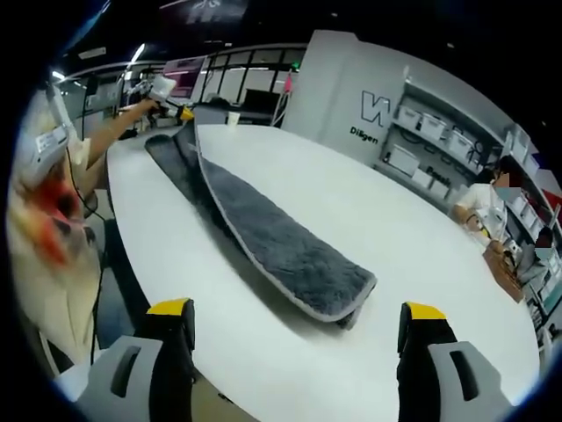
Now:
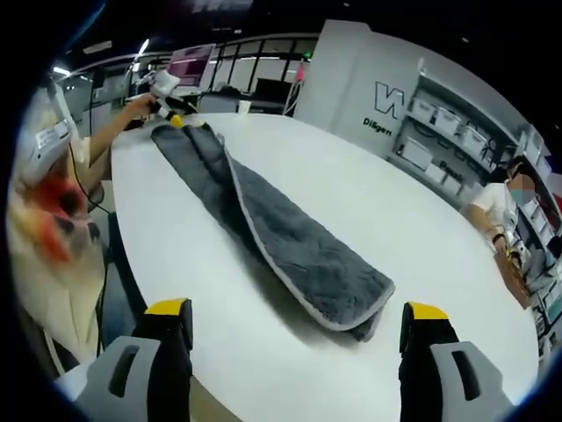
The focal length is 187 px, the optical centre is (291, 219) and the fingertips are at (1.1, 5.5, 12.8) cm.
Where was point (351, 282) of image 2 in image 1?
[336, 277]
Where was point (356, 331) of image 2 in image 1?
[343, 320]
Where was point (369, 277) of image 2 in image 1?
[352, 272]
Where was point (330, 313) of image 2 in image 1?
[320, 306]
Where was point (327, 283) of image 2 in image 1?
[313, 279]
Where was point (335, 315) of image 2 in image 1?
[324, 307]
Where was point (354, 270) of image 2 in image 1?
[337, 266]
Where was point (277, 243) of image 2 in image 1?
[265, 246]
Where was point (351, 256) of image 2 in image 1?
[334, 254]
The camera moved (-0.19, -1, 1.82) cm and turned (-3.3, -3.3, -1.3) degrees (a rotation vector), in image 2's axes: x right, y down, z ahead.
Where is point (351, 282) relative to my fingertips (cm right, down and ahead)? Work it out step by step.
In image 1: (336, 277)
Lens distortion: too large to triangulate
Depth by eye ~ 17.8 cm
Right of the camera ~ 6.3 cm
Down from the camera ~ 6.6 cm
From the fingertips = (right, down, depth) - fingertips = (6.3, 6.6, 17.8) - (1.1, 5.5, 12.8) = (5.2, 1.1, 5.0) cm
Between the fingers? no
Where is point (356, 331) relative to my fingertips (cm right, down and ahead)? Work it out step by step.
In image 1: (343, 320)
Lens distortion: too large to triangulate
Depth by eye ~ 14.7 cm
Right of the camera ~ 6.3 cm
Down from the camera ~ 10.7 cm
From the fingertips = (right, down, depth) - fingertips = (6.3, 10.7, 14.7) - (1.1, 5.5, 12.8) = (5.2, 5.2, 1.9) cm
Between the fingers? no
